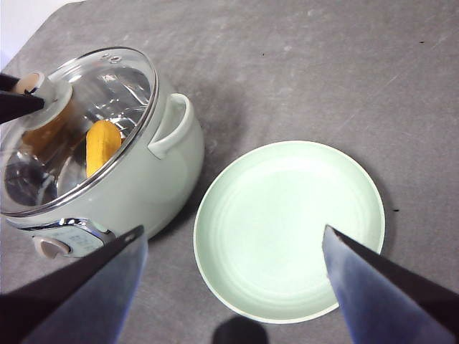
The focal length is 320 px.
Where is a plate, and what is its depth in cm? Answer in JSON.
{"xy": [287, 229], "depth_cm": 35.2}
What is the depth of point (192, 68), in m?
0.58
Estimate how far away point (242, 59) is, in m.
0.54
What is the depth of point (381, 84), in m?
0.41
